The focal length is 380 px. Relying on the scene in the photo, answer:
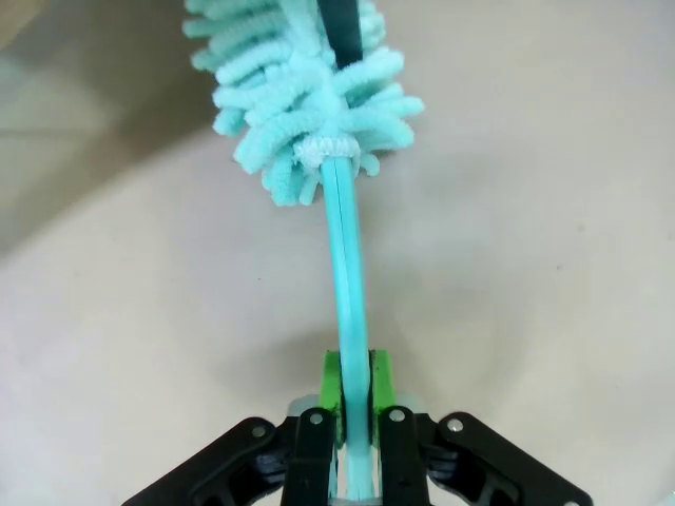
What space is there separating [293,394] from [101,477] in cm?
20.6

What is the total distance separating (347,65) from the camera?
13.0 centimetres

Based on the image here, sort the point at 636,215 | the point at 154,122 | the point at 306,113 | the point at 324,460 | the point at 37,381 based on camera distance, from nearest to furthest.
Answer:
the point at 324,460, the point at 306,113, the point at 636,215, the point at 154,122, the point at 37,381

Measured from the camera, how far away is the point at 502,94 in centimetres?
16.0

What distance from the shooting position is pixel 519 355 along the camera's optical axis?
175mm

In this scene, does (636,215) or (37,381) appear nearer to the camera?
(636,215)

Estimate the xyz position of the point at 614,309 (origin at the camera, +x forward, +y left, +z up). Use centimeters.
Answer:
(16.1, -15.1, -2.4)

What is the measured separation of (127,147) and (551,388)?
0.909 feet

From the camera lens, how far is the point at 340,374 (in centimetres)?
12.4

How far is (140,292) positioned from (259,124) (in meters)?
0.138

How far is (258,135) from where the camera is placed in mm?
129

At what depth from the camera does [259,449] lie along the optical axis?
0.089m

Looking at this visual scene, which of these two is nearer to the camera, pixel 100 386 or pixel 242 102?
pixel 242 102

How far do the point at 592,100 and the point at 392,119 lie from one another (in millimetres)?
116

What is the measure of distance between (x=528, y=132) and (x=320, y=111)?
0.343 feet

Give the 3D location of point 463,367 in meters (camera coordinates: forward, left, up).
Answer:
(0.181, -0.069, -0.052)

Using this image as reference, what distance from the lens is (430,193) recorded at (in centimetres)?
17.4

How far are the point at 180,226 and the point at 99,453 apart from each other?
203 millimetres

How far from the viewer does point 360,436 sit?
0.117 meters

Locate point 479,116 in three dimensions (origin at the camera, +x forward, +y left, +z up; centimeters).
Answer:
(16.4, -7.3, 7.0)

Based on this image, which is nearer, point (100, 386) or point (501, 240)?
point (501, 240)

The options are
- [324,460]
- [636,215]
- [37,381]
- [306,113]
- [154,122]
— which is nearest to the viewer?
[324,460]

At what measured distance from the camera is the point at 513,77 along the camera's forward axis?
15.7cm
